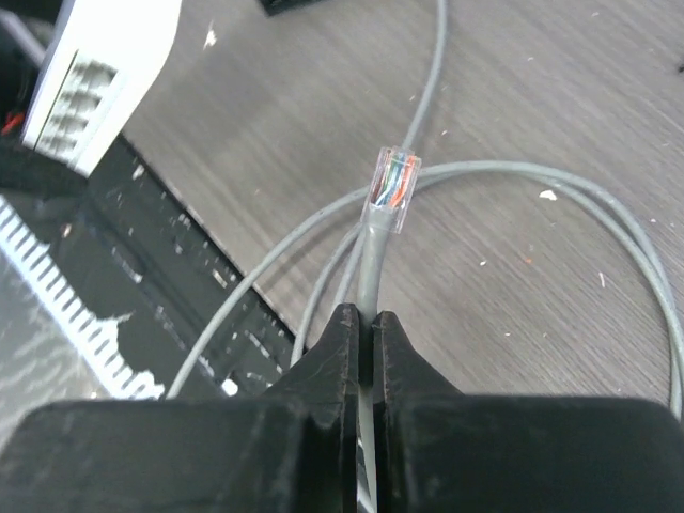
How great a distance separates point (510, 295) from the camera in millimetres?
298

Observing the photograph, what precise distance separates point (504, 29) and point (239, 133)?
20.5 cm

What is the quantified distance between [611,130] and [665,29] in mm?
78

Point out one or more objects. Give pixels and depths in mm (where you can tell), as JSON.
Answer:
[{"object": "switch", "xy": [92, 75], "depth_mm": 131}, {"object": "grey cable", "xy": [370, 250]}, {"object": "clear plug", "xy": [397, 176]}]

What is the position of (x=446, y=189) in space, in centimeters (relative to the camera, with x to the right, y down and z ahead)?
(7.2, -4.6, 31.4)

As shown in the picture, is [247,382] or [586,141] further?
[247,382]

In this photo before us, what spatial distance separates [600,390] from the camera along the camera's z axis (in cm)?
28.0

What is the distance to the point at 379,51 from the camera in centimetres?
33.5

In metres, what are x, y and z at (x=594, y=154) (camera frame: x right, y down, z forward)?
(0.169, -0.068, 0.295)

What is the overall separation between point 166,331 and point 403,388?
300 mm

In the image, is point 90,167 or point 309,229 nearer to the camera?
point 90,167

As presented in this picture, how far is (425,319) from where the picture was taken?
30.8 centimetres

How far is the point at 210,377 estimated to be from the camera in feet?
1.099

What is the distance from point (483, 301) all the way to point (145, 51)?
243mm

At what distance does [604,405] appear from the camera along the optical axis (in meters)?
0.033

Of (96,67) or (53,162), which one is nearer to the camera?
(96,67)

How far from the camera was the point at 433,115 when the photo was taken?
32.2 cm

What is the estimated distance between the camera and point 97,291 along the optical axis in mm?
360
